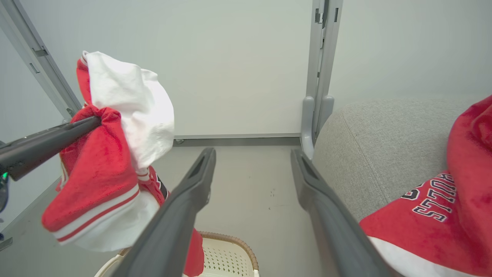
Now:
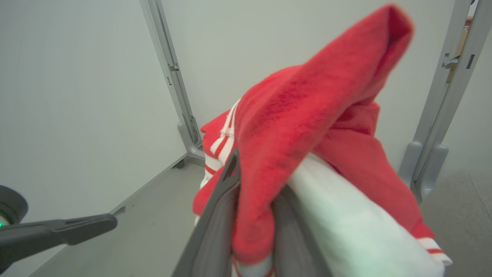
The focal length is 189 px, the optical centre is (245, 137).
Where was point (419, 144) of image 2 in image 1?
[311, 98]
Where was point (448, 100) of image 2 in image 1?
[325, 54]
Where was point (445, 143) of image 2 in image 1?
[331, 94]
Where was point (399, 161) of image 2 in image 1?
[300, 116]
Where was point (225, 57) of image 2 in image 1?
[104, 31]
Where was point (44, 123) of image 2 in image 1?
out of view
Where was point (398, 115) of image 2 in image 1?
[290, 74]
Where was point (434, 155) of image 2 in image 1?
[324, 106]
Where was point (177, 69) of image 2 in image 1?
[46, 52]
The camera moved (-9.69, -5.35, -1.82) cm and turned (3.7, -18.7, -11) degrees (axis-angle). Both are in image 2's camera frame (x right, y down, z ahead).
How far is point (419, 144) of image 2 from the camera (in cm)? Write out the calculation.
Match in image 1: (311, 98)
Lens distortion: too large to triangulate
Depth ~ 57.9 cm
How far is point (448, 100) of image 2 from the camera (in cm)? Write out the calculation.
Match in image 1: (325, 54)
Lens distortion: too large to triangulate
Depth ~ 50.3 cm
